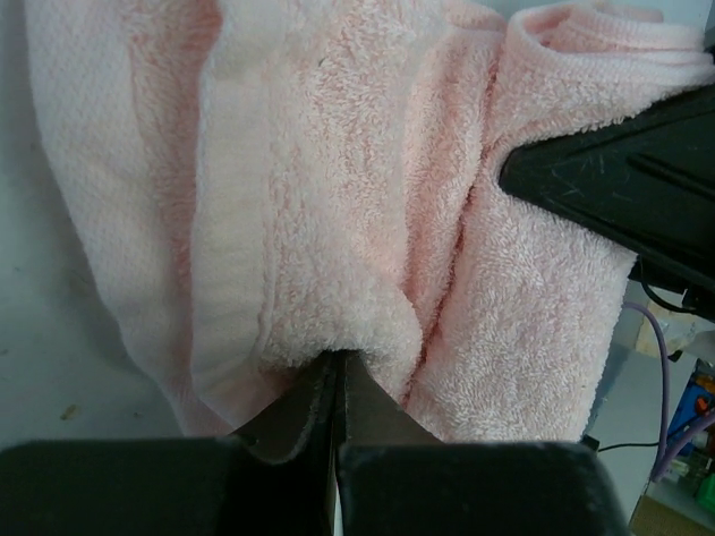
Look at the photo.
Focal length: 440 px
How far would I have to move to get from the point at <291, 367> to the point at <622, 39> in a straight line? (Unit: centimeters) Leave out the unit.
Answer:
11.9
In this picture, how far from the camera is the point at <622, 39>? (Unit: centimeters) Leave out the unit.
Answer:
11.0
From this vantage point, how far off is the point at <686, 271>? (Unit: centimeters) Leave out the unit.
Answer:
12.8
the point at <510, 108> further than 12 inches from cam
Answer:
no
